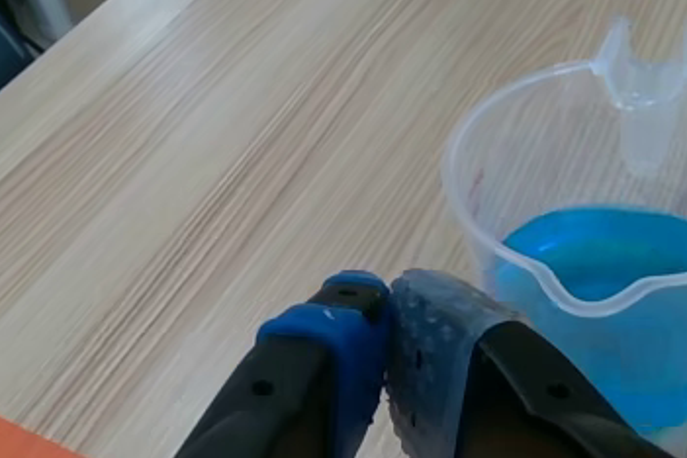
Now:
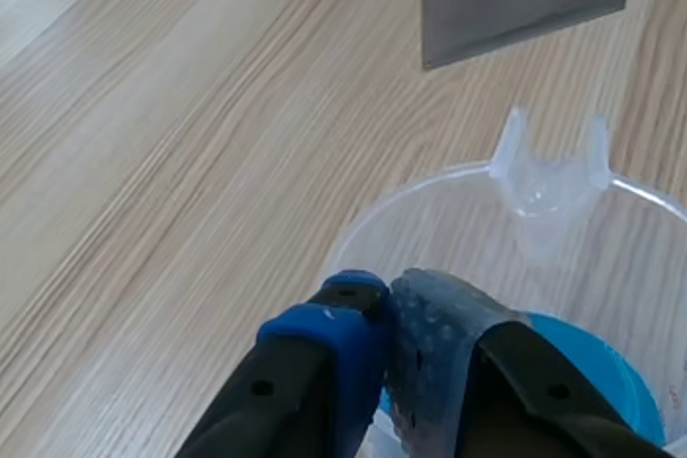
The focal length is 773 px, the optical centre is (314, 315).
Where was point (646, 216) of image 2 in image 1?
out of view
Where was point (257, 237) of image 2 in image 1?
[385, 163]
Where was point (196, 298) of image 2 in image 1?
[332, 213]
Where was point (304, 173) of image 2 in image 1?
[428, 110]
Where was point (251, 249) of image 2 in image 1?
[380, 173]
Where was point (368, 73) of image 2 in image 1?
[488, 23]
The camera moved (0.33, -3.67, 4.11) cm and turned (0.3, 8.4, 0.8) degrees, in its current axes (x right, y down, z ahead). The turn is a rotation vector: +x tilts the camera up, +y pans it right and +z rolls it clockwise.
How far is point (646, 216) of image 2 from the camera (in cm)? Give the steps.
Match in image 1: out of view, so can't triangulate
Estimated depth: about 18.4 cm
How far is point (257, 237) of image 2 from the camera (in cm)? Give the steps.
Match in image 1: (385, 163)
Lens distortion: small
Without the rotation = (385, 163) rotated by (-0.3, -8.4, -0.8) degrees = (269, 167)
Disparity in y = 167 - 237 = -70 px
Pixels from centre = 167 - 315 = -148 px
Depth = (focal length * move down - pixels from centre * move ahead) / disparity = (773 * (-3.67) - (-148) * 4.11) / (-70) = (-2836.91 - (-608.28)) / (-70) = -2228.63 / (-70) = 31.8 cm
